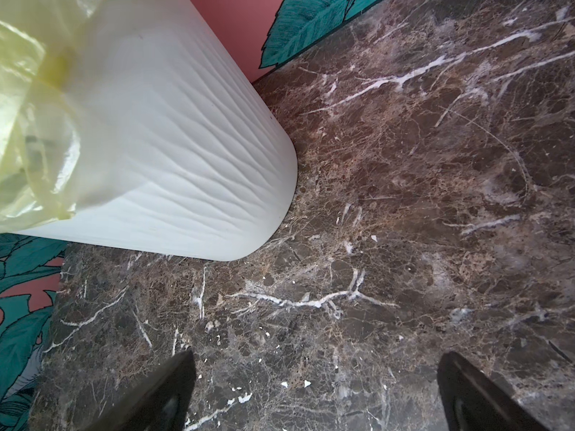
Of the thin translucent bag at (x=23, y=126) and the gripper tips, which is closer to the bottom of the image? The gripper tips.
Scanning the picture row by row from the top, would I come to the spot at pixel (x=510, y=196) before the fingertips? Yes.
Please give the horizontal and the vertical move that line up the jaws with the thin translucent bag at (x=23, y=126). 13.5 cm to the left, 7.5 cm up.
